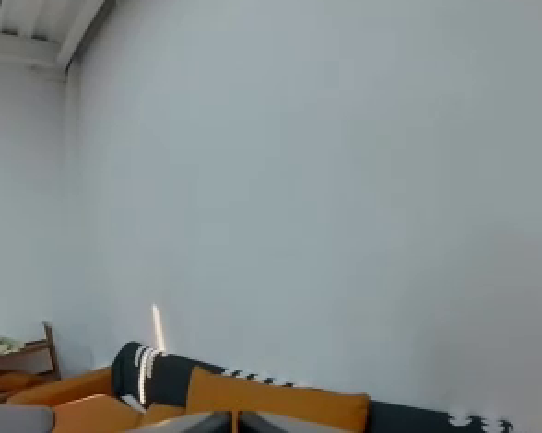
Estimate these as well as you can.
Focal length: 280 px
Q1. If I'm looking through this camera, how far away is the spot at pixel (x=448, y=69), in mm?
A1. 536

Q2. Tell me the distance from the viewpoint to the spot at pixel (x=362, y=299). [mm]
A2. 614

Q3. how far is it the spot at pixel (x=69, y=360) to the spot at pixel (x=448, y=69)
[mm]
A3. 2385

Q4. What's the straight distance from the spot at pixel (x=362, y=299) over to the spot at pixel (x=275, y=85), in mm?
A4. 624

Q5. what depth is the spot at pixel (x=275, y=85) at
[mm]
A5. 797

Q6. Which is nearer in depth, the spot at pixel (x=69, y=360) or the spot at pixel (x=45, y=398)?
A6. spot at pixel (x=45, y=398)

